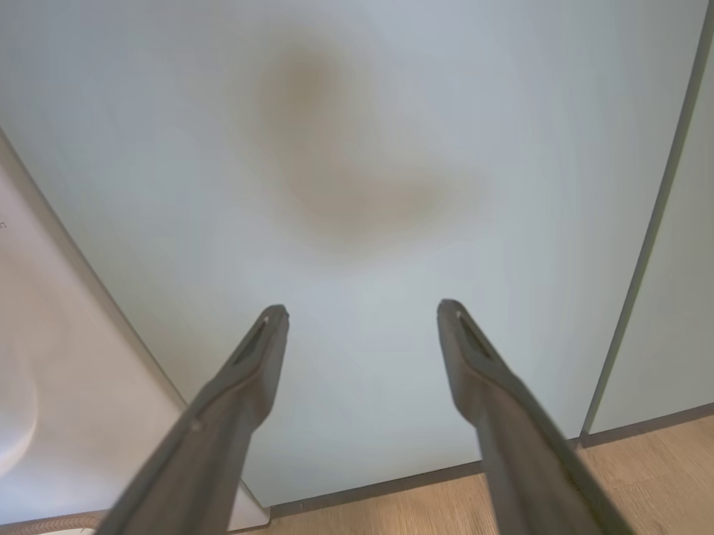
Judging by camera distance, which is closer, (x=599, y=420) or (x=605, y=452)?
(x=599, y=420)

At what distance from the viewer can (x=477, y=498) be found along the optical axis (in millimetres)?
502

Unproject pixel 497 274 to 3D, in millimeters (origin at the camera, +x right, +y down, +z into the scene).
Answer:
(113, 6, 292)

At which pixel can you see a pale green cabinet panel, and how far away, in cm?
(372, 185), 23.5 cm

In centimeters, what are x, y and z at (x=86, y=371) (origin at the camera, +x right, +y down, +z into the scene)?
(-21.8, 8.4, 28.9)

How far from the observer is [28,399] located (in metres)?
0.312

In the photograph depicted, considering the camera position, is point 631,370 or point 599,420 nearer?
point 631,370

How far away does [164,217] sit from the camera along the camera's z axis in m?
0.228

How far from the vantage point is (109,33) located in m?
0.172

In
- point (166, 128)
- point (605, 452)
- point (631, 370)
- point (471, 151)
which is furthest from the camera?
point (605, 452)

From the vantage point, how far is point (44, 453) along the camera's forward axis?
342 millimetres

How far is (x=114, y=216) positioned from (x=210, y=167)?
6.9 cm

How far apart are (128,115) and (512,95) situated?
220 mm

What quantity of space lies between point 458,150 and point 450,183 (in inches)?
0.88

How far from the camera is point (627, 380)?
0.405 m

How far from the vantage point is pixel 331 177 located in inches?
9.02

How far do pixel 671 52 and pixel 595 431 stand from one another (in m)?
0.444

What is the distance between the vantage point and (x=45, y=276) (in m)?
0.238
